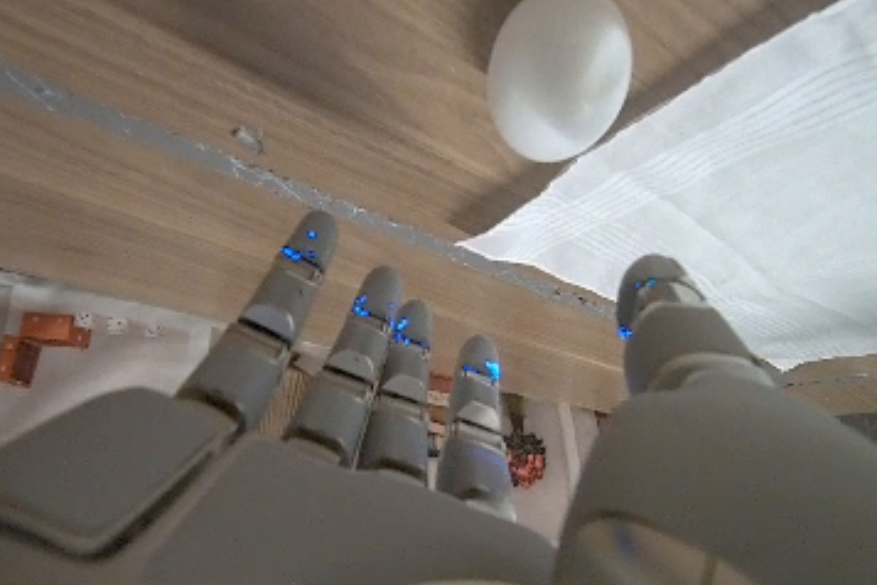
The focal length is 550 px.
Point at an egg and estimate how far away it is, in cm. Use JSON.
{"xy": [558, 67], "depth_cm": 15.3}
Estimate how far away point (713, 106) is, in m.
0.205
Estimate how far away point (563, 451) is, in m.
0.747
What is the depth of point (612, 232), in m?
0.298
